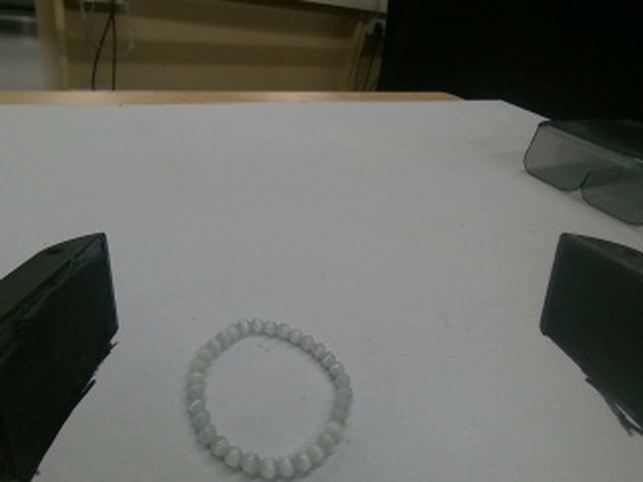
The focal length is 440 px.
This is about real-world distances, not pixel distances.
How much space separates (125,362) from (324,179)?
0.702 feet

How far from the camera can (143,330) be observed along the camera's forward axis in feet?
0.559

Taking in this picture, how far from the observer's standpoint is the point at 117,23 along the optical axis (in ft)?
4.322

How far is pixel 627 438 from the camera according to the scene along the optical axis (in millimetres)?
188

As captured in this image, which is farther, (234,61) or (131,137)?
(234,61)

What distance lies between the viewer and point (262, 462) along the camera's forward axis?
0.138 m

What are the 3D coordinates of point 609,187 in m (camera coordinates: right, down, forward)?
(0.231, -0.043, 0.373)

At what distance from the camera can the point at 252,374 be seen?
166mm

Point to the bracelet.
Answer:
(270,398)

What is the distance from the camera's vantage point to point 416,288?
0.793 ft

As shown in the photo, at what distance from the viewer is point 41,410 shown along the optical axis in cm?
6.1

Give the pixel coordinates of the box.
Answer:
[619, 165]

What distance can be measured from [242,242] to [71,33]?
1.397m

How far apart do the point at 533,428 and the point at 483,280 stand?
0.324 ft

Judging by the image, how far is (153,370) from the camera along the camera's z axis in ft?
0.513

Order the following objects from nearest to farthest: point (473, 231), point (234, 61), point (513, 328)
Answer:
1. point (513, 328)
2. point (473, 231)
3. point (234, 61)

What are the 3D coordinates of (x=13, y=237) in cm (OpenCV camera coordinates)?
(-14.8, -0.1, 19.6)

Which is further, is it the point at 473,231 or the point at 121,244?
the point at 473,231

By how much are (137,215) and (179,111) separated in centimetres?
18.9
